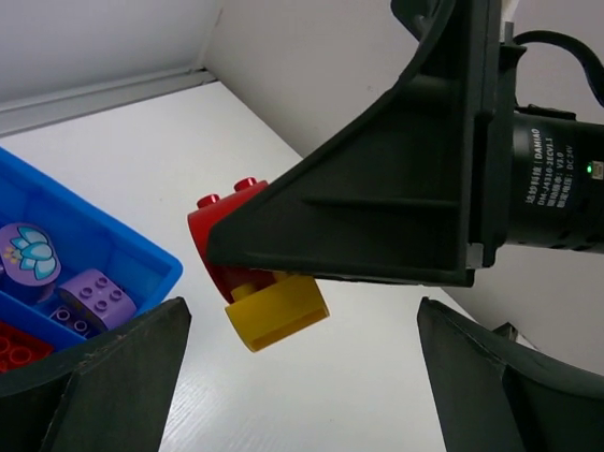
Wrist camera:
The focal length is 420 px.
Sharing only one half of the picture, left or right, which half would mostly show the glossy red plastic studded brick near <1, 349>? Format: JSON
Answer:
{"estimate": "left"}
If you packed items into a bag while scanning the picture left to right, would the glossy red plastic studded brick near <1, 349> go in after the purple brick near <92, 295>? Format: JSON
Answer:
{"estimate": "no"}
